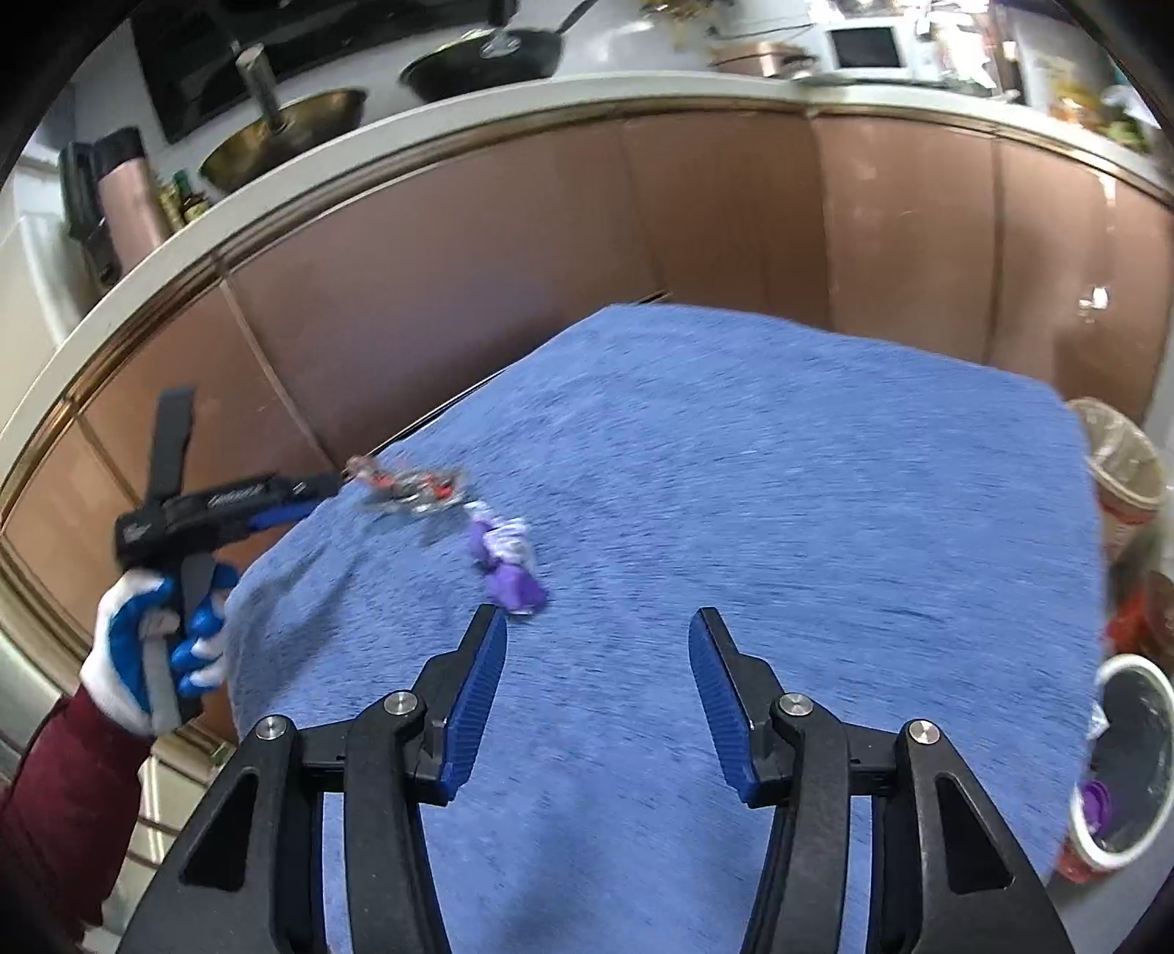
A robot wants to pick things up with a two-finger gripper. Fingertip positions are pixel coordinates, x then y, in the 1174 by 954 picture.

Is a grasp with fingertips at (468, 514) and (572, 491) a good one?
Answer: No

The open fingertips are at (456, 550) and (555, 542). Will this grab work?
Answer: Yes

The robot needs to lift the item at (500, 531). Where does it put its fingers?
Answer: [[472, 584], [550, 535]]

